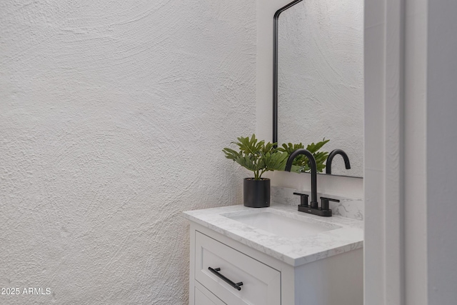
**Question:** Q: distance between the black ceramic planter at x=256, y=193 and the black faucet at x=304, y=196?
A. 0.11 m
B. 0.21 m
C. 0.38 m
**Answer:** B

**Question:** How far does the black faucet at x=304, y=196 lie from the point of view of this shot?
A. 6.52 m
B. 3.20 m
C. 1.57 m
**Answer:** C

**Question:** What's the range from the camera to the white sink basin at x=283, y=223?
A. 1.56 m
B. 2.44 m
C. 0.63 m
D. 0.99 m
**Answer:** A

